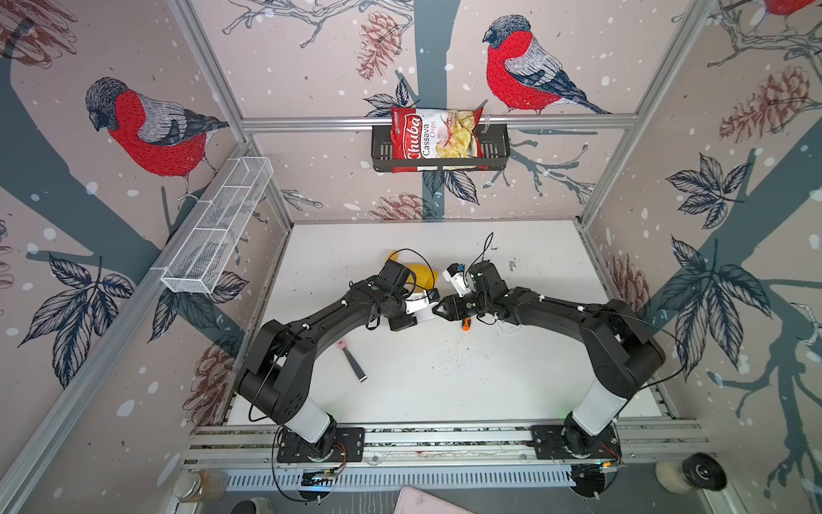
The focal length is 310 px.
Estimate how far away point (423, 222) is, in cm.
126.2
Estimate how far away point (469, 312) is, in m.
0.798
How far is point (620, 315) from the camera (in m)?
0.500
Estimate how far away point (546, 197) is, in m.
1.207
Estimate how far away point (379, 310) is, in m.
0.647
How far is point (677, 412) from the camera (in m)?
0.834
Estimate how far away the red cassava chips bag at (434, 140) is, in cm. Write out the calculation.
Opposite edges: (391, 140), (478, 140)
Actual span ≈ 24.8 cm
Span in pixels = 478 − 391 = 87 px
Depth = focal length × actual span / span in pixels = 310 × 24.8 / 87 = 88.4 cm
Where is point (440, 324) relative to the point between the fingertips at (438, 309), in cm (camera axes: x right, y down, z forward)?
0.8, 5.8, 5.3
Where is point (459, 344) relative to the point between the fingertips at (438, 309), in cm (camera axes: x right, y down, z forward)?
6.1, 10.6, 1.6
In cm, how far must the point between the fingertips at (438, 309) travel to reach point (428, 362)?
15.0
